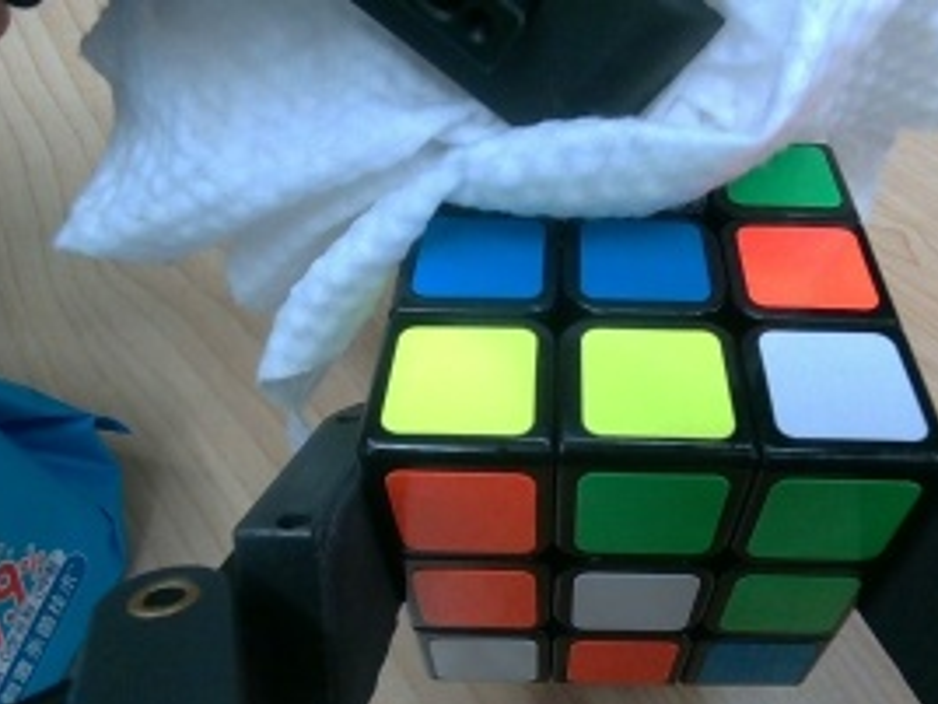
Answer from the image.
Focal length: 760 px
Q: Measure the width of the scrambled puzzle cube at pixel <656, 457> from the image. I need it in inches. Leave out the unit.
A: 2.1
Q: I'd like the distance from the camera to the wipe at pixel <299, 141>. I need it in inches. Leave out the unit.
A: 3.8
